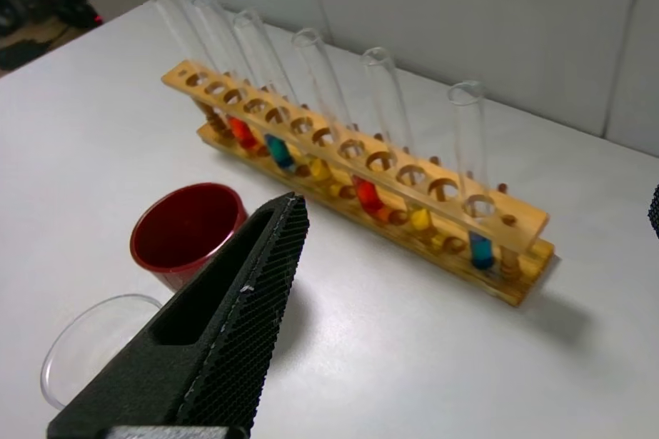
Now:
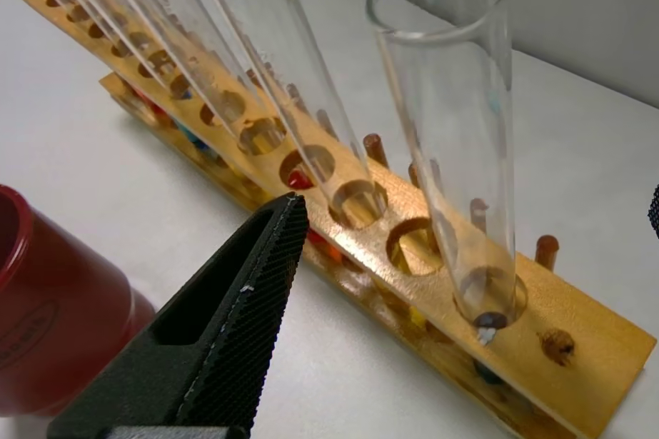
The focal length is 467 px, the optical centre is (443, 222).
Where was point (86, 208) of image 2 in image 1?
hidden
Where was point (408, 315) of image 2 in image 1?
[432, 242]
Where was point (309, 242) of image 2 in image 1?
[366, 213]
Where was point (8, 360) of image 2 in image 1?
hidden
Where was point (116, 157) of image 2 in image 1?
[219, 179]
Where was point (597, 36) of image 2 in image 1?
[523, 83]
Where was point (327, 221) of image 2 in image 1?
[396, 184]
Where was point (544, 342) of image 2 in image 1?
[503, 219]
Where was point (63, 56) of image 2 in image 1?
[155, 116]
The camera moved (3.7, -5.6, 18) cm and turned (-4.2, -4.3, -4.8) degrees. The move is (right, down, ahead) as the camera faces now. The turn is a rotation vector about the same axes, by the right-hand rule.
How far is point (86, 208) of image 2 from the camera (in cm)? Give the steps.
Same point in image 1: hidden, so can't triangulate
Depth ≈ 30.3 cm
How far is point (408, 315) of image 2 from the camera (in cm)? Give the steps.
Same point in image 1: (432, 242)
Lens distortion: small
Without the rotation = (432, 242) rotated by (4.2, 4.3, 4.8) degrees = (467, 208)
Parallax in y = 208 - 315 = -107 px
Pixels from centre = 208 - 222 = -14 px
Depth = (focal length × move down - pixels from centre × move ahead) / parallax = (467 × (-5.6) - (-14) × 18) / (-107) = (-2615.2 - (-252)) / (-107) = -2363.2 / (-107) = 22.1 cm
